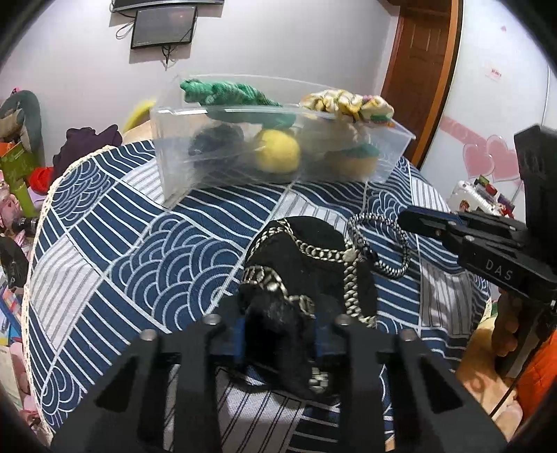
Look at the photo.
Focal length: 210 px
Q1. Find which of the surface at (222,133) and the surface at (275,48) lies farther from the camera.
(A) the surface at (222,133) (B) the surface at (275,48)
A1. B

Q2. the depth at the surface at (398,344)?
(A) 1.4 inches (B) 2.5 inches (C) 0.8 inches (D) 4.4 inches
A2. B

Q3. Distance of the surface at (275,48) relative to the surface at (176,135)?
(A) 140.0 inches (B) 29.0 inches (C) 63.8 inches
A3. C

